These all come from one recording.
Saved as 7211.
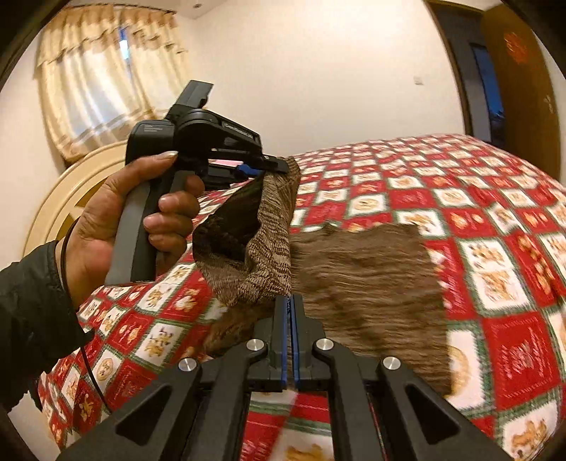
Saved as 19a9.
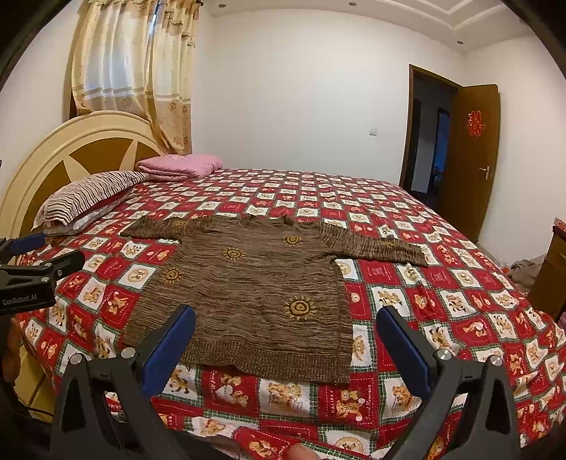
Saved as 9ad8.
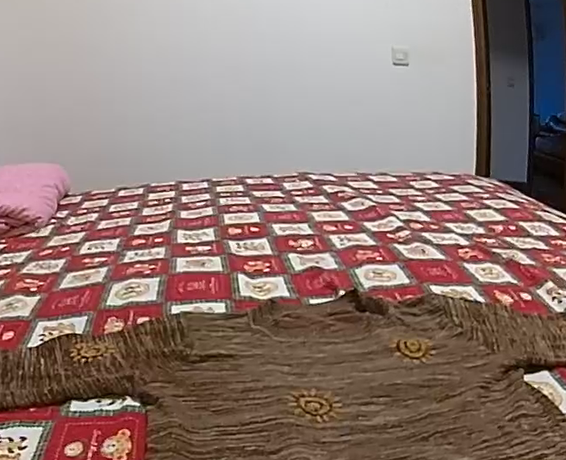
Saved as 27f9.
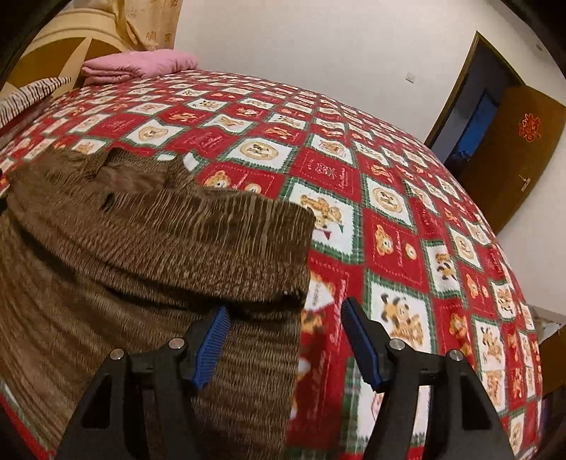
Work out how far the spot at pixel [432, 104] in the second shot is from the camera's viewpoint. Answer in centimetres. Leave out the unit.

291.5

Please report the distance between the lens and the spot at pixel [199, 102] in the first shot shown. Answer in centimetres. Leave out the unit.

14.7

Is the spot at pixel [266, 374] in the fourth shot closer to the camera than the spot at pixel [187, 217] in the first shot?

Yes.

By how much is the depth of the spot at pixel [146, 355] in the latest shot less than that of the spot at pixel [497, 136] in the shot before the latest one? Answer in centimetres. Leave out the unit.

430.8

